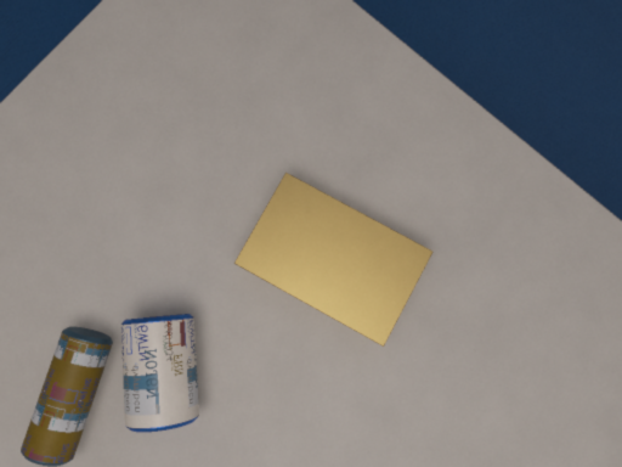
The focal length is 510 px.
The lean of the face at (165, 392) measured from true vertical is 67°.
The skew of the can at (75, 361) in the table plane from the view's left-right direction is 73°.
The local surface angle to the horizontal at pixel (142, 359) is 10°.
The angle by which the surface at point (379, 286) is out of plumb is 90°.
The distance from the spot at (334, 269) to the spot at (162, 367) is 20.1 centimeters.
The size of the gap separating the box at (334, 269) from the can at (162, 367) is 7.1 centimeters.
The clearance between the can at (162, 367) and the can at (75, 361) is 1.9 centimeters.
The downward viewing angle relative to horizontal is 83°.
